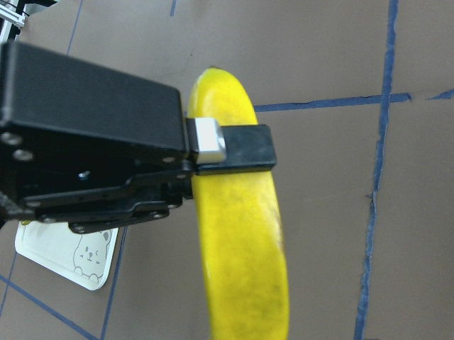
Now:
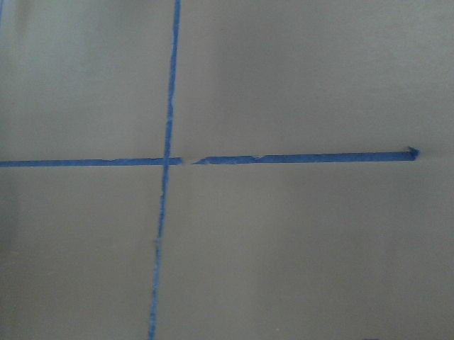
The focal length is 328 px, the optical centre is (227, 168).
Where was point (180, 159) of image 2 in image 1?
[408, 95]
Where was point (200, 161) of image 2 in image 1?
[440, 96]
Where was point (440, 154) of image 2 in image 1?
out of view
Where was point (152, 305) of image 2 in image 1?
[361, 275]
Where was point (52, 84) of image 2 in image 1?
[235, 30]
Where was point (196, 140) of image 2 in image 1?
[433, 70]
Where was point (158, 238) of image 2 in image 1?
[372, 192]
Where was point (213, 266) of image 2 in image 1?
out of view
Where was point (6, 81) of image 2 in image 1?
[185, 34]
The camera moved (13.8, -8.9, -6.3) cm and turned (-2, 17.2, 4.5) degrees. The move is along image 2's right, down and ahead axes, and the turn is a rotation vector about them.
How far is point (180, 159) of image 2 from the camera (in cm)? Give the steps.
Match in image 1: (408, 95)
Lens distortion: small
With the camera's turn undone = (408, 95) rotated by (2, -17.2, -4.5) degrees = (290, 82)
Shift in x = 290 - 180 = 110 px
Pixels from centre = 290 - 227 = 63 px
Depth = (focal length · move right - pixels from centre · move ahead) / shift = (328 · 13.8 - 63 · (-6.3)) / 110 = (4526.4 - (-396.9)) / 110 = 4923.3 / 110 = 44.8 cm
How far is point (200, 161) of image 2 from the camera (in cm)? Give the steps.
Match in image 1: (440, 96)
Lens distortion: small
With the camera's turn undone = (440, 96) rotated by (2, -17.2, -4.5) degrees = (315, 83)
Shift in x = 315 - 200 = 115 px
Pixels from centre = 315 - 227 = 88 px
Depth = (focal length · move right - pixels from centre · move ahead) / shift = (328 · 13.8 - 88 · (-6.3)) / 115 = (4526.4 - (-554.4)) / 115 = 5080.8 / 115 = 44.2 cm
